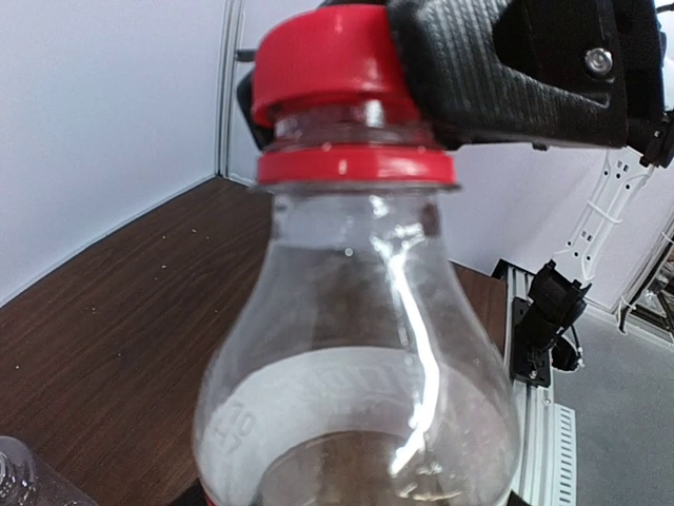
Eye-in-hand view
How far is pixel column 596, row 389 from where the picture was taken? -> 0.457 m
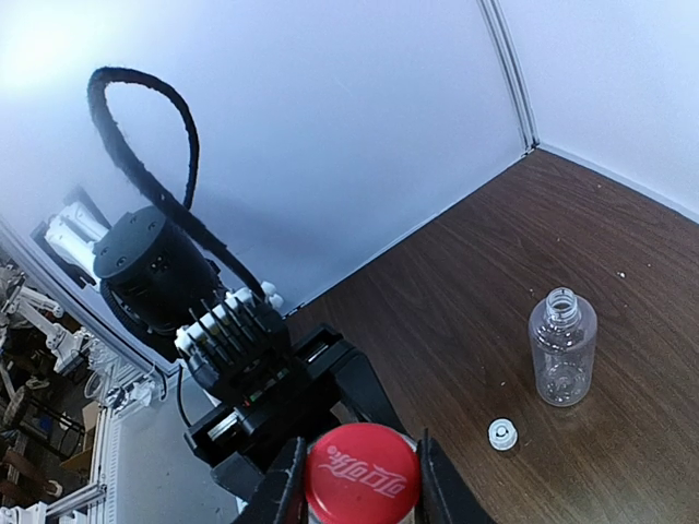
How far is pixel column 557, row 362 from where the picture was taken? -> 0.307 m
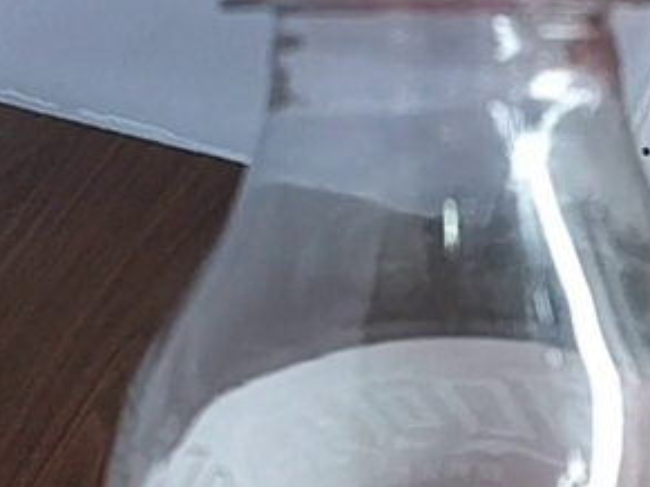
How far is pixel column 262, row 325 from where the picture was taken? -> 0.063 m
